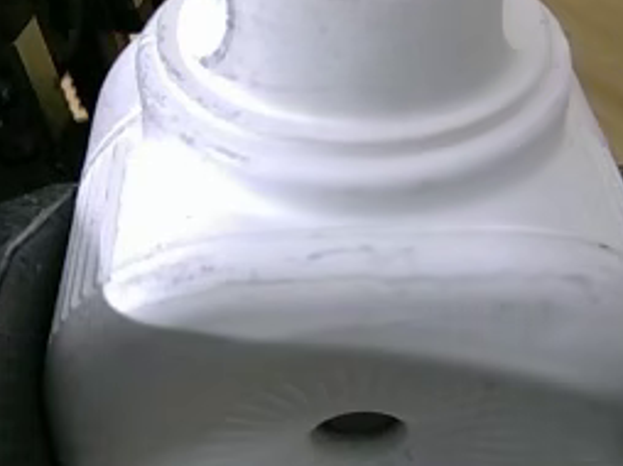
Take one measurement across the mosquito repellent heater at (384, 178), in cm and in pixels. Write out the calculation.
Physical size ≈ 5.0 cm
Edges: (57, 315), (583, 96)
Size in pixels = √((583 - 57)² + (315 - 96)²) = 570 px
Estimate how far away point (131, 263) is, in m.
0.073
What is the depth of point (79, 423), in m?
0.077
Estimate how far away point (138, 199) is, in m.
0.077
